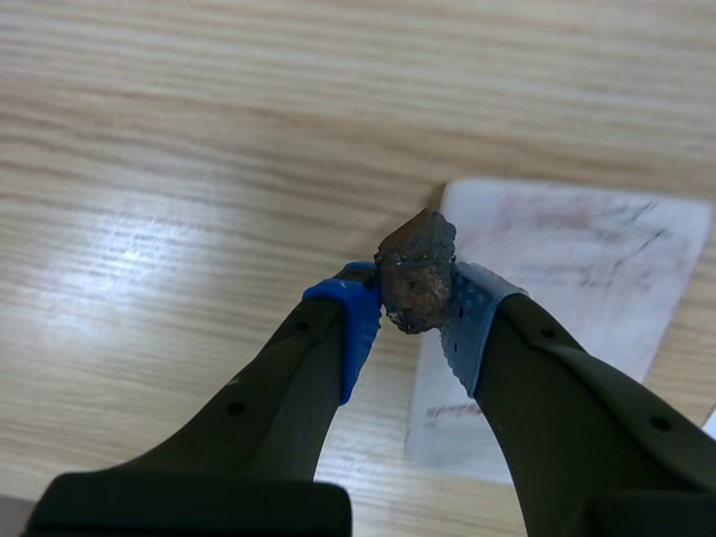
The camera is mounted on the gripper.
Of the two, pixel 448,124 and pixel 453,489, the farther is pixel 453,489.
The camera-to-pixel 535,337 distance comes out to 10.0 cm.
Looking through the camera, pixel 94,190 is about 13.1 cm away.
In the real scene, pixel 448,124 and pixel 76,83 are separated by 9.9 cm, point to point.
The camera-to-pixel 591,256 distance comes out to 10.7 cm.
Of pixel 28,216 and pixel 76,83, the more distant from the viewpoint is pixel 28,216.
